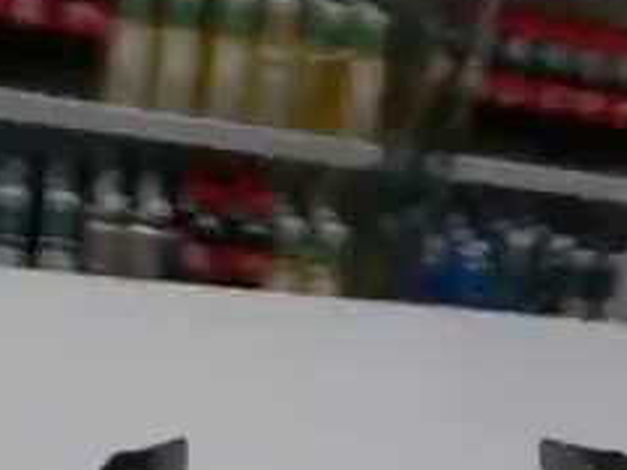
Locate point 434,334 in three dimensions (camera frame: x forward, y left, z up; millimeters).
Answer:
(595, -83, -69)

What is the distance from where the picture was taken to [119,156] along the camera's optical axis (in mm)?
1505

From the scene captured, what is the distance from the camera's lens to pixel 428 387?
522 mm

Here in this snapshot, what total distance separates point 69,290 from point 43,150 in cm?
99.8

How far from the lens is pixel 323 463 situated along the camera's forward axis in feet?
1.398

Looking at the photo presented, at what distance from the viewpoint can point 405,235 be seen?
4.412 ft

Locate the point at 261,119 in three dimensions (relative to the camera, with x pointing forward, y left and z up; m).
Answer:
(1.334, 0.081, 0.177)

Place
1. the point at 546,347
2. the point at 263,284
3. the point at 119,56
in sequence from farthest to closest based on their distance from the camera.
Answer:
the point at 263,284 > the point at 119,56 > the point at 546,347

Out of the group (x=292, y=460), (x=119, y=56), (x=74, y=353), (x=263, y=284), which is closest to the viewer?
(x=292, y=460)

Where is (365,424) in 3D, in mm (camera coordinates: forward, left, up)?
(469, -28, -102)

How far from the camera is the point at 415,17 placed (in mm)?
1315

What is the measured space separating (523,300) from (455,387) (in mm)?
1085

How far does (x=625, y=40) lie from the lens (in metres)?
1.542

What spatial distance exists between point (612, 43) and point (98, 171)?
35.73 inches

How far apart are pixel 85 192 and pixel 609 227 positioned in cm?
99.1

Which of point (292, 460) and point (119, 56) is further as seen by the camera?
point (119, 56)

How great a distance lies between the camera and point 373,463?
1.428 ft

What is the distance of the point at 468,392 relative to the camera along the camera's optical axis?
52.9 cm

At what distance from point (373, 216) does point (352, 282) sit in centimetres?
12.6

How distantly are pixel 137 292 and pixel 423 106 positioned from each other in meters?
0.810

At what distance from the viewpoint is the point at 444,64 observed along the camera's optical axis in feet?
4.113

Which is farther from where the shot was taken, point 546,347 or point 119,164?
point 119,164

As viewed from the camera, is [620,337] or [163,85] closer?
[620,337]
